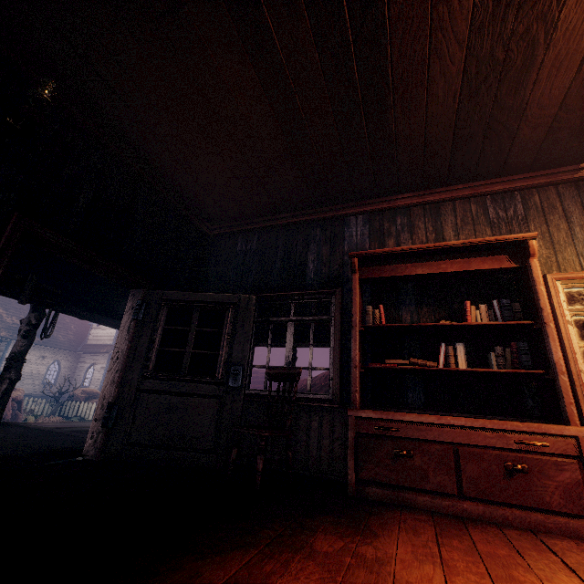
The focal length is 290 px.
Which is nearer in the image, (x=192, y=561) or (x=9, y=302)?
(x=192, y=561)

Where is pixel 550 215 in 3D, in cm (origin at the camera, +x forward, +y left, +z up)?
(374, -331, 98)

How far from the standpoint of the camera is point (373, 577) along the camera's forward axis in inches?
58.5

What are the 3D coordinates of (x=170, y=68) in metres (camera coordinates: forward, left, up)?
(3.05, 1.27, 2.33)

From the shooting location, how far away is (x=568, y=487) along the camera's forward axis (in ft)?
7.77

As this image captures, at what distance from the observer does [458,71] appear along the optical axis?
113 inches

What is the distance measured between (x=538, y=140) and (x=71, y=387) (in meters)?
35.7

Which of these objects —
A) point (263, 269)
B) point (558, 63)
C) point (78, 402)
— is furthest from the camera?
point (78, 402)

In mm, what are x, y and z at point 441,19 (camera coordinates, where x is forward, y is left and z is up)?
(2502, -1278, 2334)

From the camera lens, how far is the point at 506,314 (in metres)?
3.28

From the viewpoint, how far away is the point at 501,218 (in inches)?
155

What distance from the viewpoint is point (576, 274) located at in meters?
3.34

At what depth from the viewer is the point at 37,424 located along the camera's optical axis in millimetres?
6082

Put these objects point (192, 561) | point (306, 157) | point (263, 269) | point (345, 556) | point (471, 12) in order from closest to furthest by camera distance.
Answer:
point (192, 561) < point (345, 556) < point (471, 12) < point (306, 157) < point (263, 269)

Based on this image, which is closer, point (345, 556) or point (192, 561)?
point (192, 561)

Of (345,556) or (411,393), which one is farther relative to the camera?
(411,393)

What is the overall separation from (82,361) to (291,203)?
3223 centimetres

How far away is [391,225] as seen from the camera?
4.49m

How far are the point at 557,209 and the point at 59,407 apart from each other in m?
22.8

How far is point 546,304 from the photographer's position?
2.92 m

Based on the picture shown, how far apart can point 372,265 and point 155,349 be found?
3.11m

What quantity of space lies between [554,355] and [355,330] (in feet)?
6.14

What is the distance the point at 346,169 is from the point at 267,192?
1300 millimetres
